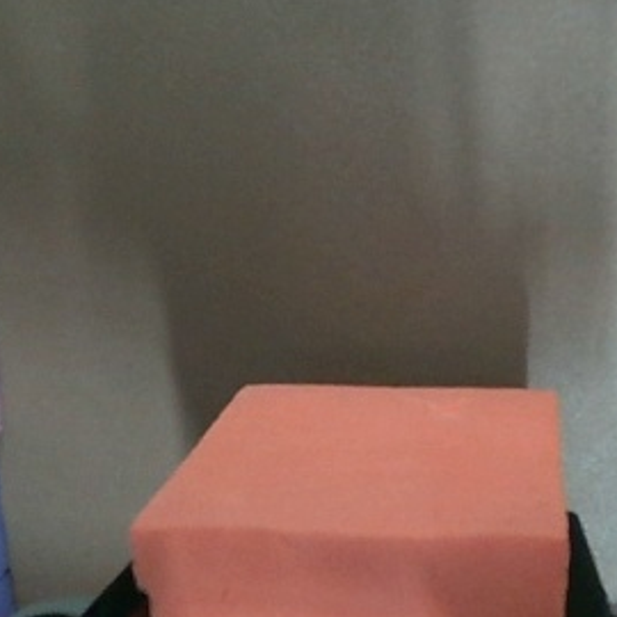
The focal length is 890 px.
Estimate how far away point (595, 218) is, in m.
0.18
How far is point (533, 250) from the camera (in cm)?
18.4
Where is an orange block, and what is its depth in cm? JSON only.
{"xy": [355, 551], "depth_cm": 11.7}
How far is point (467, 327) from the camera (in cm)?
18.8
